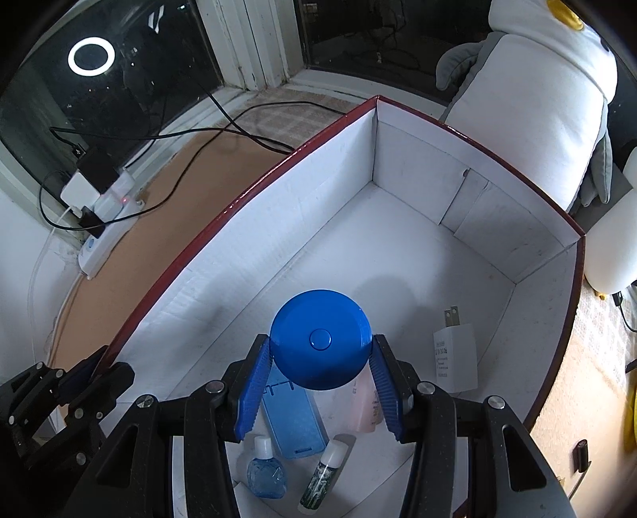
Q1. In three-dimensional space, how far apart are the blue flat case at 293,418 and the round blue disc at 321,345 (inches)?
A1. Looks like 3.6 in.

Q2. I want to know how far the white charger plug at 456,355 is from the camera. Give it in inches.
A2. 5.5 in or so.

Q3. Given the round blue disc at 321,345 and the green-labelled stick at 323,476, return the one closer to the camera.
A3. Going with the round blue disc.

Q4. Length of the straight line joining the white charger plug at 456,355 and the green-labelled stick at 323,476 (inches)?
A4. roughly 5.0 in

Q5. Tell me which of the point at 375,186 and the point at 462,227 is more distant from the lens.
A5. The point at 375,186.

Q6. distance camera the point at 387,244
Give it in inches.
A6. Approximately 8.3 in.

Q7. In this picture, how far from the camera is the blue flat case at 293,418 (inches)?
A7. Depth: 6.3 in.

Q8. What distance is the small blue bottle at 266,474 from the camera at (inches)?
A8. Somewhere near 5.4 in.

